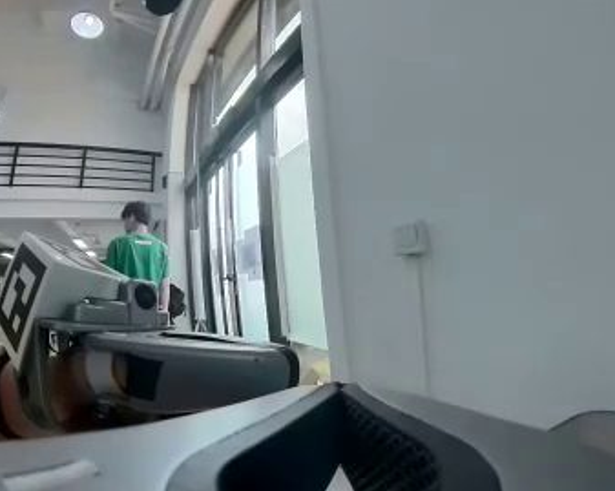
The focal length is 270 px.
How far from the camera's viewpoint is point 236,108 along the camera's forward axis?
229.5cm

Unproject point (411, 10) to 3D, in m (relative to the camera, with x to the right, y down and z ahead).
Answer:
(0.281, -0.694, 0.625)

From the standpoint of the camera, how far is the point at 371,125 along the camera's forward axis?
77.4 cm

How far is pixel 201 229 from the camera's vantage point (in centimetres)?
333.8

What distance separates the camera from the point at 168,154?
4.241 m

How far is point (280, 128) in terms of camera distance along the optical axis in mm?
1943

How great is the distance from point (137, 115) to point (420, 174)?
242.74 inches

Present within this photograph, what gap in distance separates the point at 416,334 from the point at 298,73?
1770mm

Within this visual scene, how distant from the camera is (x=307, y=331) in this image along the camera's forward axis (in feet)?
5.464

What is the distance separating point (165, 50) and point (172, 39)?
0.337 metres

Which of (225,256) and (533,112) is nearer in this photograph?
(533,112)

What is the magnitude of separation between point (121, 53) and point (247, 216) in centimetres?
516.7

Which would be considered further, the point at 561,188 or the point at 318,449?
the point at 561,188

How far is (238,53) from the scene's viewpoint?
3003mm

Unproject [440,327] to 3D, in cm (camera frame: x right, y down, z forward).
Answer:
(32.0, 20.1, 60.4)

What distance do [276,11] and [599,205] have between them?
2853 mm

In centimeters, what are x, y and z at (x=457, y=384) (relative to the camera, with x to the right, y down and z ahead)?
(35.3, 33.8, 56.1)

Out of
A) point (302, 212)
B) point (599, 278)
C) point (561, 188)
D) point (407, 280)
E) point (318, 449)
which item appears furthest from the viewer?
point (302, 212)

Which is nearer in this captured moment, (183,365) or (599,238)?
(183,365)

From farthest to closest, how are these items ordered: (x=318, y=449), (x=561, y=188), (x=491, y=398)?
(x=491, y=398) > (x=561, y=188) > (x=318, y=449)

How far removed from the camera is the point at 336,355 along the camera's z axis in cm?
88.4

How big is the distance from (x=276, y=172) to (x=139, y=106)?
194.52 inches

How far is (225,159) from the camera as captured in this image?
2764 millimetres
